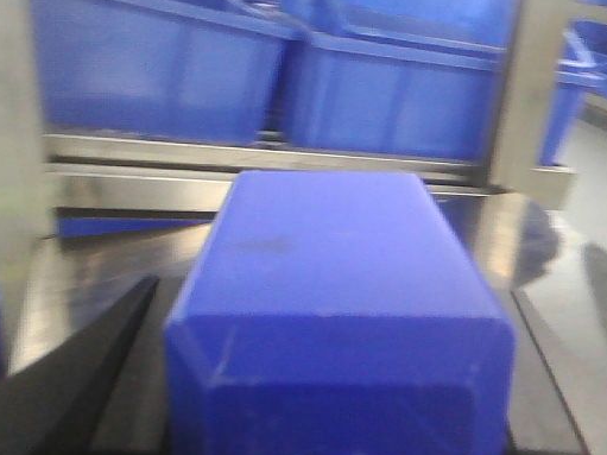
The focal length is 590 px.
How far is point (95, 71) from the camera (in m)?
0.684
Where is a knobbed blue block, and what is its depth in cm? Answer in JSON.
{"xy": [330, 342], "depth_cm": 7.2}
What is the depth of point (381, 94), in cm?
78.6
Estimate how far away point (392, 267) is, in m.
0.084
